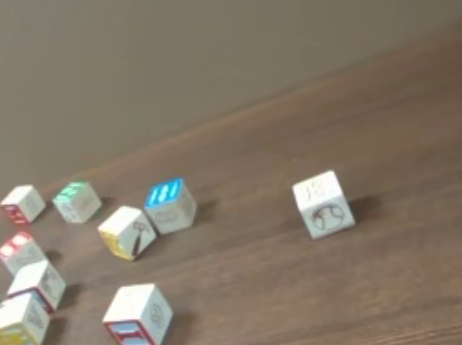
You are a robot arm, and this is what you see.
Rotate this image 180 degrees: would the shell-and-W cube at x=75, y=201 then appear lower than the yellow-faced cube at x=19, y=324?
yes
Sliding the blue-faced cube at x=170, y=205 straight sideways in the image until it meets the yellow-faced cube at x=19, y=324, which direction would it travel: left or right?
left
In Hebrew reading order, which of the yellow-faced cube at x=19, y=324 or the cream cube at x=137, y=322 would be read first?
the cream cube
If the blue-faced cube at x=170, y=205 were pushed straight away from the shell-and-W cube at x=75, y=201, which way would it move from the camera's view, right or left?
right
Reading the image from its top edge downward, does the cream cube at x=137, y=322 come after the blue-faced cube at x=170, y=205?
yes
